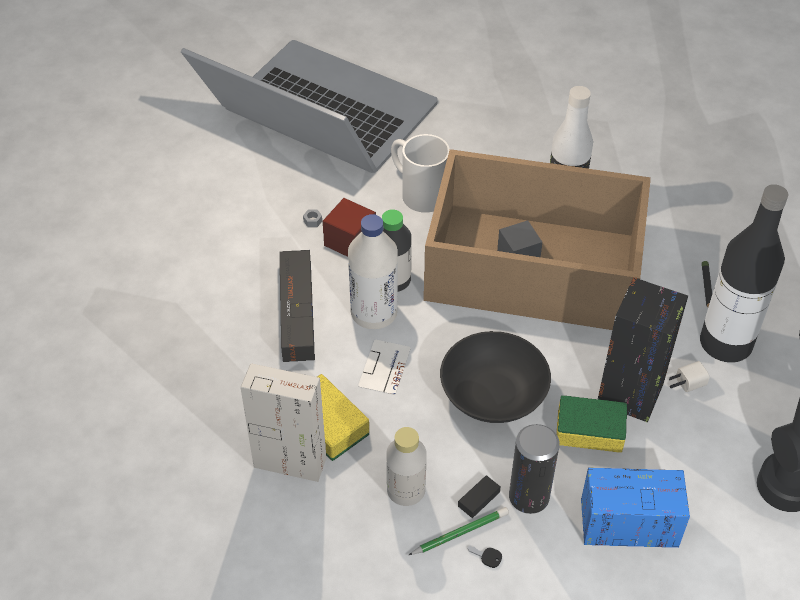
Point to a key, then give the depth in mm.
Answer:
[488, 556], 1545 mm

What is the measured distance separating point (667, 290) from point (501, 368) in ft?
0.901

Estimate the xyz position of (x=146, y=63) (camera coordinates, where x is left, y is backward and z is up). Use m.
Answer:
(0.445, -2.163, 0.415)

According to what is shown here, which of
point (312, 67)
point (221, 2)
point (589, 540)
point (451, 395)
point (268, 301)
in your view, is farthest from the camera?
point (221, 2)

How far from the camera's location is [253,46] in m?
2.193

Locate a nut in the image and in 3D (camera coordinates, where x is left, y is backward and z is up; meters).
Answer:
(312, 221), at (0.135, -1.900, 0.121)

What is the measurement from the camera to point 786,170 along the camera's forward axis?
199.4cm

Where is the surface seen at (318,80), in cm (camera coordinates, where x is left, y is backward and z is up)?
(14.0, -211.6, 37.7)

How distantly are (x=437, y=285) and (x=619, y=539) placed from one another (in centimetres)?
45.7

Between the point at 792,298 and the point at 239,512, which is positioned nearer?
the point at 239,512

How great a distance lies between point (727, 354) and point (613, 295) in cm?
18.2

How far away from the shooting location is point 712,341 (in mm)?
1731

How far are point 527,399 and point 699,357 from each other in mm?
263

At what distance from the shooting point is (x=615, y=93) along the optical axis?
6.935 ft

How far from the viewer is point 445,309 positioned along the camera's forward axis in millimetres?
1806

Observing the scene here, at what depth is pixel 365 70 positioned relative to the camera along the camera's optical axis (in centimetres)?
213.3

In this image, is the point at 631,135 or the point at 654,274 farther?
the point at 631,135

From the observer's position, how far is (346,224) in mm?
1836

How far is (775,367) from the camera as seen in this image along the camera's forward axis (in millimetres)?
1739
